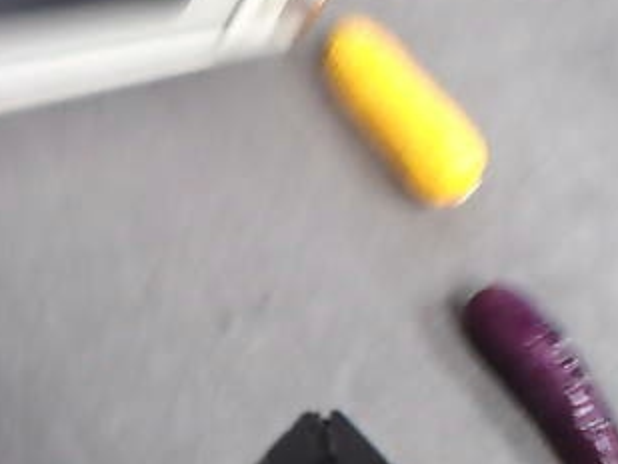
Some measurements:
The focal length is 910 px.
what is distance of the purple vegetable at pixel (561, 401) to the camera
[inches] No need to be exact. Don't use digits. twenty inches
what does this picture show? a blurry view of a yellow corn-like object and a purple eggplant-like one on a grey surface, with a whitish object in the top left corner and a dark gripper tip at the bottom.
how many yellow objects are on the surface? just one
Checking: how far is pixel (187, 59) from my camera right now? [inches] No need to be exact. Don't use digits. twenty inches
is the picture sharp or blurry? it's pretty blurry, like the camera was moving.
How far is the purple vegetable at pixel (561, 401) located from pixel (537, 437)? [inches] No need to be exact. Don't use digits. one inch
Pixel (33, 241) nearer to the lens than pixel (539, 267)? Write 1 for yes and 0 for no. 1
